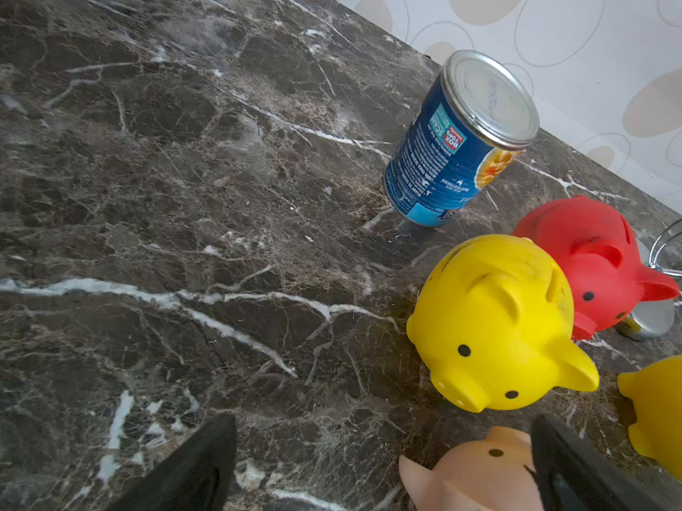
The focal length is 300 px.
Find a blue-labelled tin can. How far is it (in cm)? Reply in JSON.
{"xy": [474, 125], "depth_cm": 19.8}
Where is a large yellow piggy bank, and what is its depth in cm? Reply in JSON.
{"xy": [489, 327], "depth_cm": 16.5}
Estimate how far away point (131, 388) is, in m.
0.164
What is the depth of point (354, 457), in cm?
19.5
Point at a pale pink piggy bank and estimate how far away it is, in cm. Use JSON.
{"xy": [477, 490], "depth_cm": 14.6}
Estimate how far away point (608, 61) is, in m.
0.423
